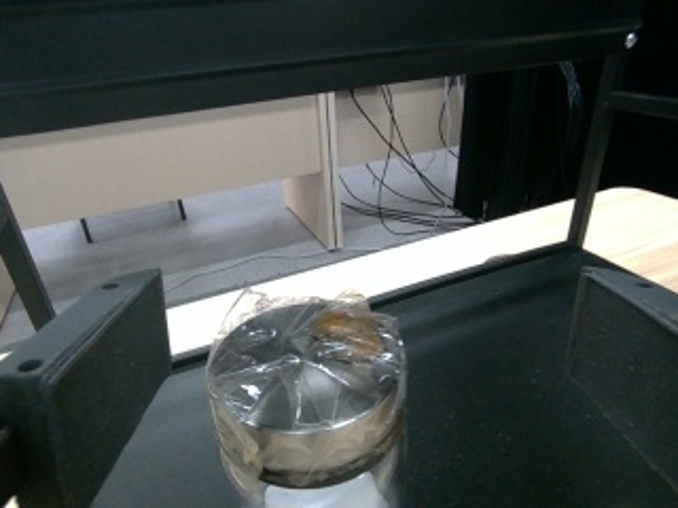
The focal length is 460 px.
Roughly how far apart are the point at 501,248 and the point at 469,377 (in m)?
0.192

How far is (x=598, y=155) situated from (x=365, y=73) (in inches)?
8.24

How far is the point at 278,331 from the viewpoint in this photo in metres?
0.131

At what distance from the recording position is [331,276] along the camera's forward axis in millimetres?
396

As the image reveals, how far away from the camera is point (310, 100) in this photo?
152.9cm

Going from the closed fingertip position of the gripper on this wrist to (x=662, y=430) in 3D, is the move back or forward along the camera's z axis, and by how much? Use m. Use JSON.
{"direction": "back", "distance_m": 0.040}

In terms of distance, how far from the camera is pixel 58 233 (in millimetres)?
2112

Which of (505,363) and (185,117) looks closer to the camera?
(505,363)

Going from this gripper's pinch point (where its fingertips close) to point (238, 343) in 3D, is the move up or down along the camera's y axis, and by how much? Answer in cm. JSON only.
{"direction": "down", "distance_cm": 1.8}

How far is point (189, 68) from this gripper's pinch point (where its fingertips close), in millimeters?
155

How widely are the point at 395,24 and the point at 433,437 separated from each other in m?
0.214

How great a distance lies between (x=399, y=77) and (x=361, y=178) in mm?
2070

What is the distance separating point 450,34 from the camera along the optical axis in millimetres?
256

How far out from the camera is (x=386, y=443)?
0.122m

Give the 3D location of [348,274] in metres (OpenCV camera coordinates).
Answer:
(0.008, 0.017, 0.397)

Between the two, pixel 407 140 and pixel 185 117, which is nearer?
pixel 185 117

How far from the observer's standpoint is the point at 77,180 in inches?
52.71

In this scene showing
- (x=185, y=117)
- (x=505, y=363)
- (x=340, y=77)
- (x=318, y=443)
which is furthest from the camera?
(x=185, y=117)

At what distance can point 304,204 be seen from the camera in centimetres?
200.2

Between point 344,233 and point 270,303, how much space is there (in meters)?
1.766

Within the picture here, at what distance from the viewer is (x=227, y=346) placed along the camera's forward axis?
0.421 feet

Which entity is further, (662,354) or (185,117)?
(185,117)

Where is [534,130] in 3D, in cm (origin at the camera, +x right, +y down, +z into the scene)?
(57.3, -36.3, 135.2)

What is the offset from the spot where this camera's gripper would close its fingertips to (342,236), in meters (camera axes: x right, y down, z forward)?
(0.004, -0.081, 1.767)

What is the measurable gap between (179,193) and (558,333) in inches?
54.50

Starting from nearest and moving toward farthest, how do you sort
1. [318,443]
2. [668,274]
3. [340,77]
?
[318,443] < [340,77] < [668,274]

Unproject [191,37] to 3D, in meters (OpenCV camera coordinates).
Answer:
(-0.067, -0.098, 0.205)
